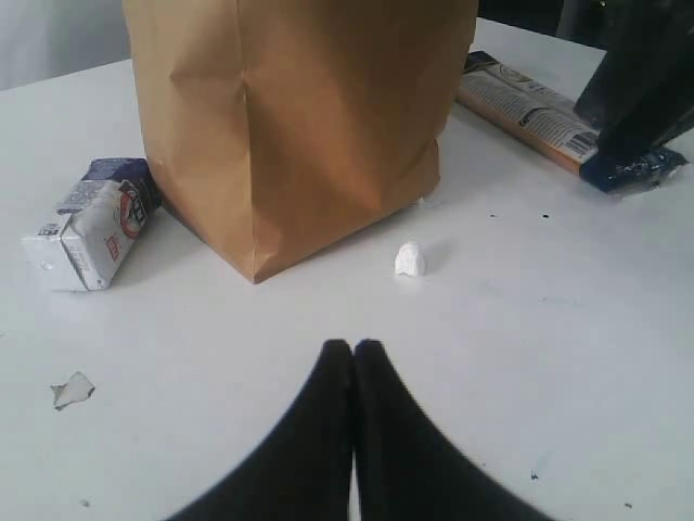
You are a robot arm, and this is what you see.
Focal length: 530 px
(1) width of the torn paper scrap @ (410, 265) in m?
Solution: 0.020
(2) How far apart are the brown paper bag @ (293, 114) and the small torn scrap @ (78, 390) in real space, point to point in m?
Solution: 0.196
